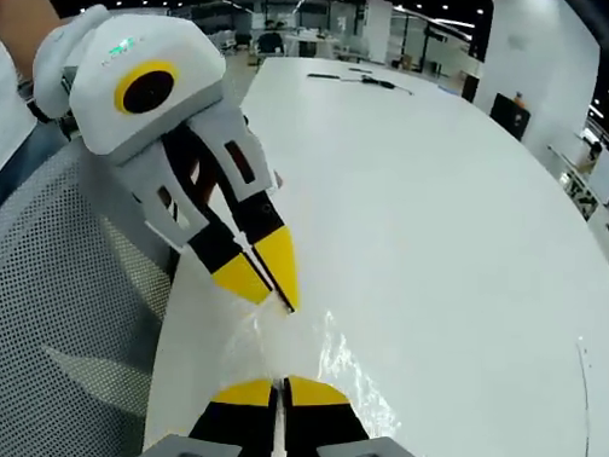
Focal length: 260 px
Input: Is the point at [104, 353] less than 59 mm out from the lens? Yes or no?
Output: no
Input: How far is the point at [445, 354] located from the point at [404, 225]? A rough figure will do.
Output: 167 mm
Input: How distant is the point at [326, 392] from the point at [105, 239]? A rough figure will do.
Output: 213 mm
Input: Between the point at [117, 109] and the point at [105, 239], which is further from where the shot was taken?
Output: the point at [105, 239]
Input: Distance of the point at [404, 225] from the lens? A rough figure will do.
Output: 310 mm
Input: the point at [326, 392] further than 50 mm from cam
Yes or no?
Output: yes
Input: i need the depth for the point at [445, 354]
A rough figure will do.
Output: 195 mm
